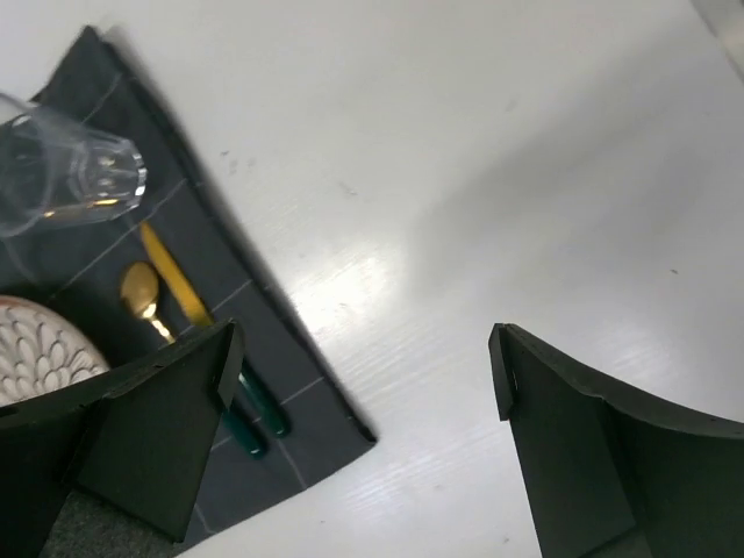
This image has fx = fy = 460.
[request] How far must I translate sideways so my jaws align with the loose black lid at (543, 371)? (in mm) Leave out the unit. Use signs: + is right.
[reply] No loose black lid visible
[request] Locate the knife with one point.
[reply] (174, 273)
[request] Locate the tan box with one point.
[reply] Not in frame
